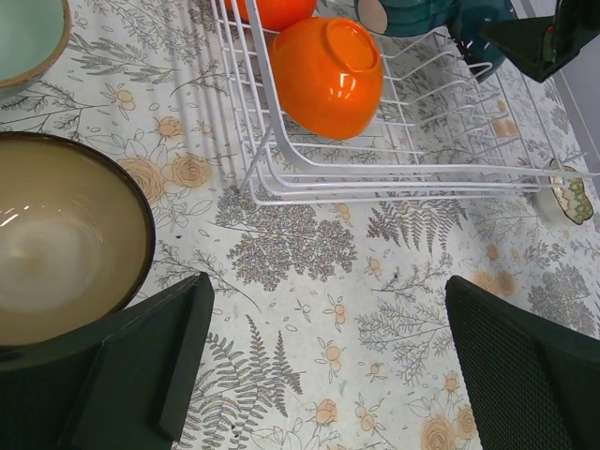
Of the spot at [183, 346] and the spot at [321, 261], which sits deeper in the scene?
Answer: the spot at [321, 261]
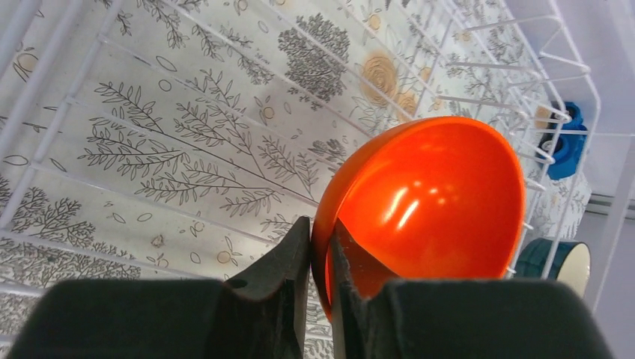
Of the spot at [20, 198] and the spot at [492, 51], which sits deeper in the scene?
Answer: the spot at [492, 51]
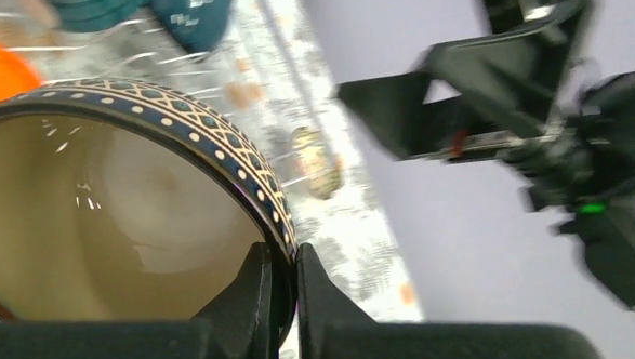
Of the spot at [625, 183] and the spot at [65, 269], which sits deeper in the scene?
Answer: the spot at [625, 183]
